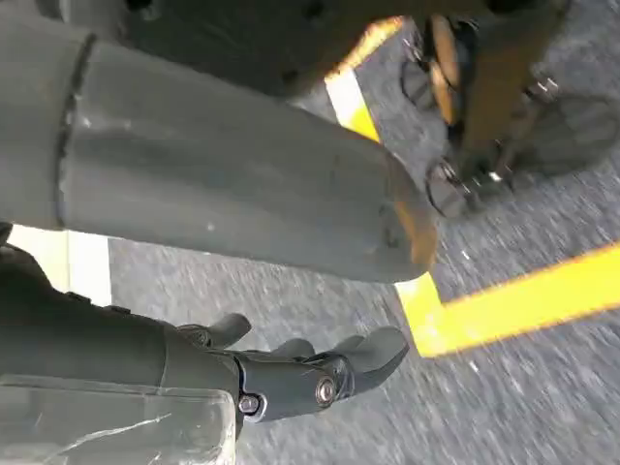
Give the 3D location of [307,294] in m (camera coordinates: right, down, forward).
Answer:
(-0.005, 0.111, 0.748)

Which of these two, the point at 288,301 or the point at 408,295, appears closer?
the point at 408,295

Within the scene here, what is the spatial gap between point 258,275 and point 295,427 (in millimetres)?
289

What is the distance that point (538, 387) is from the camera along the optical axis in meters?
0.505

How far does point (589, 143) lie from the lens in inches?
19.13

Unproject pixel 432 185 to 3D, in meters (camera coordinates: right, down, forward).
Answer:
(0.173, -0.067, 0.602)

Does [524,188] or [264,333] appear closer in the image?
[524,188]

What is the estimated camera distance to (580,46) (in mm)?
504

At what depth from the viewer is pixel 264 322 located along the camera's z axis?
2.671 feet

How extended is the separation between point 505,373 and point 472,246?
0.541 feet

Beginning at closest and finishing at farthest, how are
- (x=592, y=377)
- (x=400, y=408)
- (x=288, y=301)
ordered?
(x=592, y=377) < (x=400, y=408) < (x=288, y=301)

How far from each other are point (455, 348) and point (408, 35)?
479 mm

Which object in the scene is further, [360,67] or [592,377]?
[360,67]

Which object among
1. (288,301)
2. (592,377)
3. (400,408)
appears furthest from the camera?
(288,301)

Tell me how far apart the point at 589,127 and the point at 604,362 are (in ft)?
0.865

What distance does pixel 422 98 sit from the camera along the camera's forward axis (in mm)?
638

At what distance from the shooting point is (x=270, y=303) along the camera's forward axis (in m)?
0.806

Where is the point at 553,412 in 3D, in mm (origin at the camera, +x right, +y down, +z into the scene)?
(283, 209, 492)

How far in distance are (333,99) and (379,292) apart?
0.353 m

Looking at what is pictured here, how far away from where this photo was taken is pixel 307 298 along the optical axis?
0.748 metres

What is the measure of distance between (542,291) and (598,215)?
0.346ft

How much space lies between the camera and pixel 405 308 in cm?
62.3

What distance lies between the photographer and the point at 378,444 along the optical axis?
2.084 feet
